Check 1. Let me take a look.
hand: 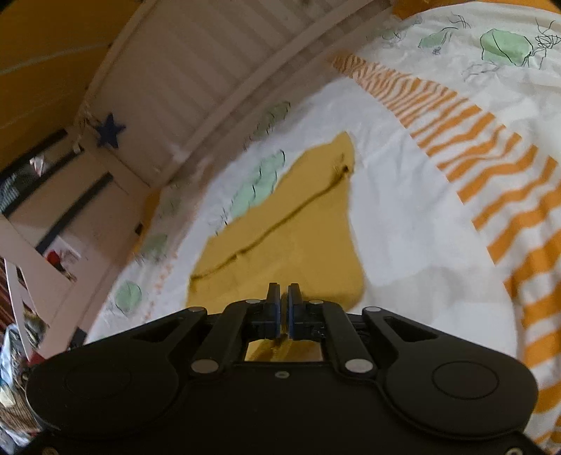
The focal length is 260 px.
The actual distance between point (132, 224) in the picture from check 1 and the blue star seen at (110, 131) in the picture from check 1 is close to 60 centimetres.
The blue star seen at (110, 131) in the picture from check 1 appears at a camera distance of 126 centimetres.
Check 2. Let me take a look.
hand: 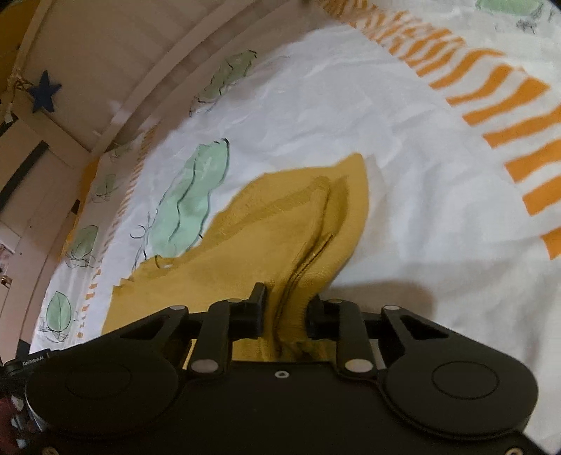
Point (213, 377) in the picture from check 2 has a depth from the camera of 5 centimetres.
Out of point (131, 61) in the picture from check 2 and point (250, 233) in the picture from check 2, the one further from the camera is point (131, 61) in the picture from check 2.
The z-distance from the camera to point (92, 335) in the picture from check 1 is 67 centimetres.
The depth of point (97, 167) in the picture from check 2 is 95 centimetres.
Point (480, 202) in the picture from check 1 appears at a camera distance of 16 centimetres.
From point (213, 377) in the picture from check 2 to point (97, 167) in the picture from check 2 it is 127 centimetres.
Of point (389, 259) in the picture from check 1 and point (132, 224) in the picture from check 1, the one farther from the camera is point (132, 224) in the picture from check 1.
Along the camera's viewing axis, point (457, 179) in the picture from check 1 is 19 centimetres out.
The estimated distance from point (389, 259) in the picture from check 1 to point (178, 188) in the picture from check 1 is 131 centimetres.
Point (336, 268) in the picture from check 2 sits 14 centimetres from the camera.
